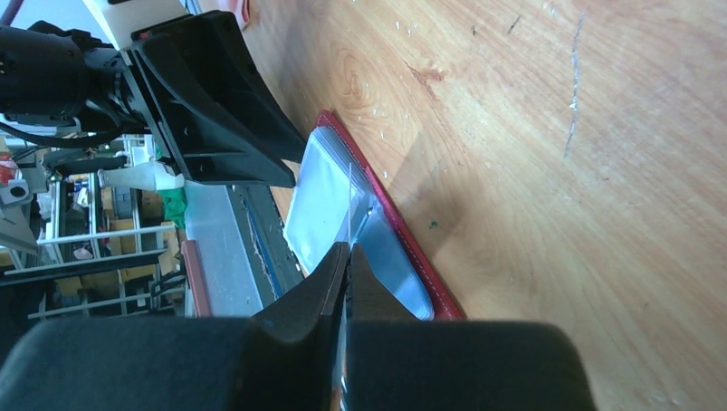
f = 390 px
From the lens, the point at (564,320) is about 13 cm away.
In this image, the depth of the point at (591,97) is roughly 11 cm.
Relative to the camera, the point at (173,49) sits at a depth of 23 cm.
